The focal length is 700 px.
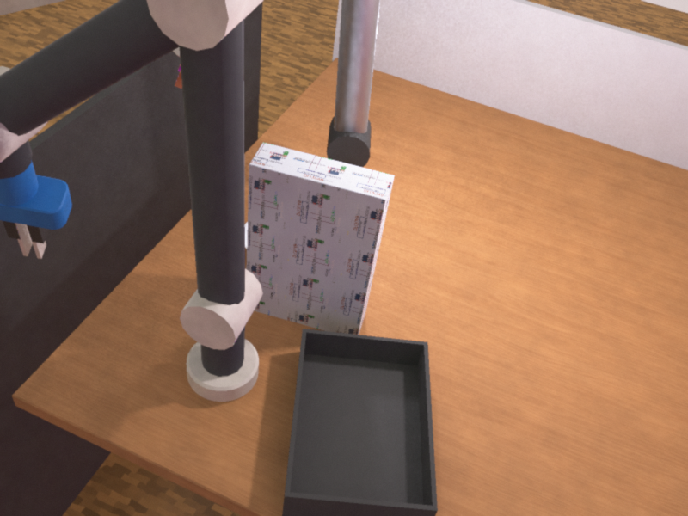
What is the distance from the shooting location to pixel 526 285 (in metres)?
1.273

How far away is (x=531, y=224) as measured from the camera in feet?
4.595

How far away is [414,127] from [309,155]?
676 mm

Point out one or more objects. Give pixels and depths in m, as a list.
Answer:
- box [314, 236]: 1.006 m
- bin [361, 428]: 1.016 m

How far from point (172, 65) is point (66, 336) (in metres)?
0.628

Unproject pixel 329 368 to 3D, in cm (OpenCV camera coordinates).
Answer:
(-2.2, 17.3, 108.6)

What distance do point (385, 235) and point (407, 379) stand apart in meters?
0.334

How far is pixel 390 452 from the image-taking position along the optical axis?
3.258 feet

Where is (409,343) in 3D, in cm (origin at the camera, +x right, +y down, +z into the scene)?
(10.1, 13.2, 107.1)

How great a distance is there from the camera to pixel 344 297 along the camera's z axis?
3.531 feet

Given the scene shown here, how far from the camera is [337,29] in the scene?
1.739 m

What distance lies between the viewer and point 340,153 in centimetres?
123.7

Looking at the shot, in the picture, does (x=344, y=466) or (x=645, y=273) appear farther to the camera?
(x=645, y=273)

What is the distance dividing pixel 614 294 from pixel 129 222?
1.036 metres

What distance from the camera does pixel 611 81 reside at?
154.8 centimetres

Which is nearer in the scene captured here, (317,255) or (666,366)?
(317,255)

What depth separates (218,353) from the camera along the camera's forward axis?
97.4 cm

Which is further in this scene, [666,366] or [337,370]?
[666,366]
